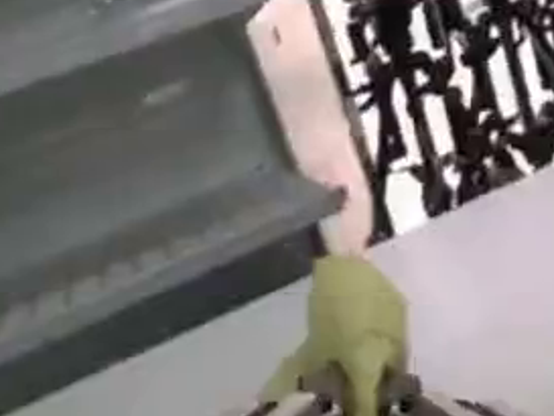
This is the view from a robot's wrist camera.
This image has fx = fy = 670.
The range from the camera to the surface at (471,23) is 4.3 feet.
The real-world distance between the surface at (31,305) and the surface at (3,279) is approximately 0.8 feet.
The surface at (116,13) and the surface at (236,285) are 2.0 feet apart.
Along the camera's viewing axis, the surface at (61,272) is 4.1 feet out.
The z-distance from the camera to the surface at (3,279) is 4.4 feet.
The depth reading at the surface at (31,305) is 3.7 feet.
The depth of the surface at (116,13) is 4.5 feet.
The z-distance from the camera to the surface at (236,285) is 4.8 feet.
